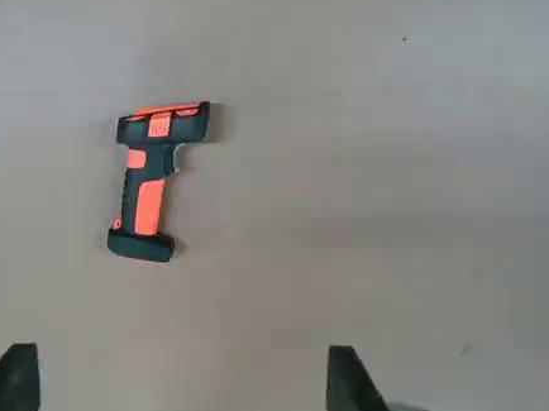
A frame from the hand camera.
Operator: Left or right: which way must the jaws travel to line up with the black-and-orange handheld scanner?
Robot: left
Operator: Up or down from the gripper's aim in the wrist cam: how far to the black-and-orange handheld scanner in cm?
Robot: up by 1.7 centimeters
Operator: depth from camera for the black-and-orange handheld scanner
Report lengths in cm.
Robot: 55.7 centimeters
